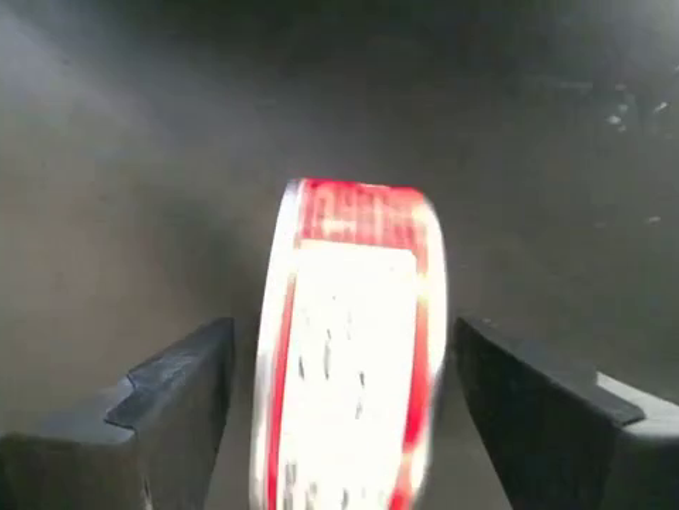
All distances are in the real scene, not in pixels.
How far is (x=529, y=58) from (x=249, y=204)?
0.376 ft

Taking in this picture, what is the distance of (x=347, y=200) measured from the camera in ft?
0.30

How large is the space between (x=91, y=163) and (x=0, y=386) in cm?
9.2

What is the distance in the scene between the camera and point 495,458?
9.0 cm

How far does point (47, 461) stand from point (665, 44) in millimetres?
214

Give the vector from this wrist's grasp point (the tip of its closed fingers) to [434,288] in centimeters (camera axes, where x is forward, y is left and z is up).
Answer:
(-2.7, -1.4, 1.3)

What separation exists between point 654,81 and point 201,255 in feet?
0.57

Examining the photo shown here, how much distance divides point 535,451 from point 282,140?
130 mm

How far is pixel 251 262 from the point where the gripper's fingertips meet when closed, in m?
0.07

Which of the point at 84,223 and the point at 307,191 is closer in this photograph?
the point at 307,191

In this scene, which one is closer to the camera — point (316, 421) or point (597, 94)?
point (316, 421)

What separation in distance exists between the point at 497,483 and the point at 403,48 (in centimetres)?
15.8

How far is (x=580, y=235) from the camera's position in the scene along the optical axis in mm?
166

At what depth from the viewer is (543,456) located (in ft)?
0.25

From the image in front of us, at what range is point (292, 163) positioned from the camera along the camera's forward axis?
0.554ft

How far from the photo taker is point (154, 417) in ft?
0.20

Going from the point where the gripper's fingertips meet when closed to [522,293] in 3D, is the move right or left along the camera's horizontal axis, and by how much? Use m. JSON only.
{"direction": "right", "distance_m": 0.061}

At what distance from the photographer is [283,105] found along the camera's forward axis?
170 mm

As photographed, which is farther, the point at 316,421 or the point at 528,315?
the point at 528,315

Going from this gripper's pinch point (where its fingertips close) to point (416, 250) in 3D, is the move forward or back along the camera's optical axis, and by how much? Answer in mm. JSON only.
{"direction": "back", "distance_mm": 25}

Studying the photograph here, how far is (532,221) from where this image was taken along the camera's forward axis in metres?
0.17

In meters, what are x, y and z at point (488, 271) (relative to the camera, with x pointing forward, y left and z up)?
(0.165, -0.052, -0.006)

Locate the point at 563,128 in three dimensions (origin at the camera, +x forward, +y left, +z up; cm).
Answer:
(16.9, -7.9, 4.5)

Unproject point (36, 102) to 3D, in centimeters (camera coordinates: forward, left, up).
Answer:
(17.1, 12.0, 6.0)

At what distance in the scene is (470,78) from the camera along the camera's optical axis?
0.17 meters
